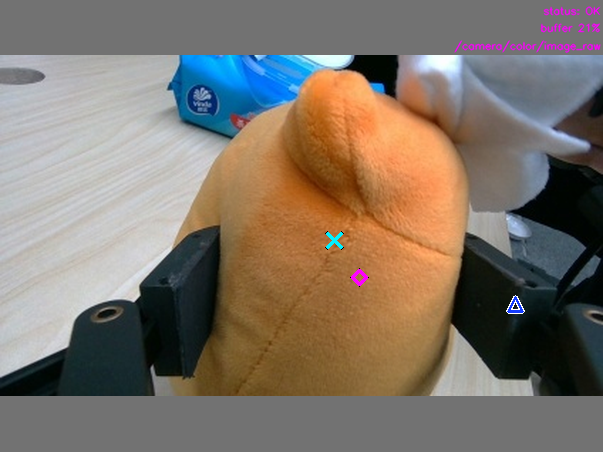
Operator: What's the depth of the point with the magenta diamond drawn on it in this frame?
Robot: I'd say 6.5 centimetres.
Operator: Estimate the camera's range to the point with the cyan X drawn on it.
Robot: The depth is 6.5 centimetres.
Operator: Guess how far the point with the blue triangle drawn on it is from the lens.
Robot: Depth: 6.4 centimetres.
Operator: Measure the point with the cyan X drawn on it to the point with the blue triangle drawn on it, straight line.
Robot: Around 4.0 centimetres.
